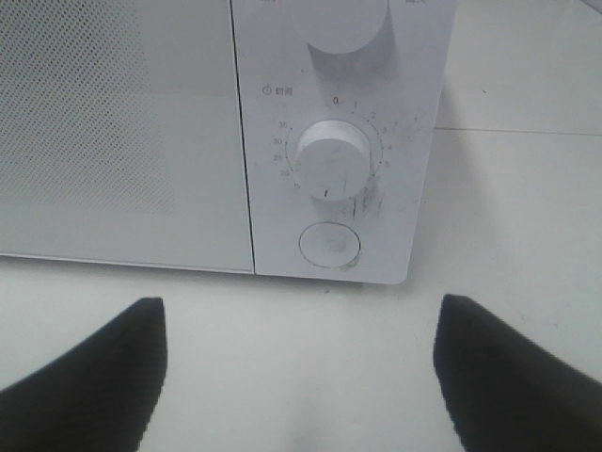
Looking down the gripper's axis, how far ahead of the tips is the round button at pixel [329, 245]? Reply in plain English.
0.147 meters along the approach axis.
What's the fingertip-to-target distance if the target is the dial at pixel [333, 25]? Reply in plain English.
Something like 0.121 meters.
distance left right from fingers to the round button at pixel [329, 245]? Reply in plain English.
For the round button at pixel [329, 245]: 0.020 meters right.
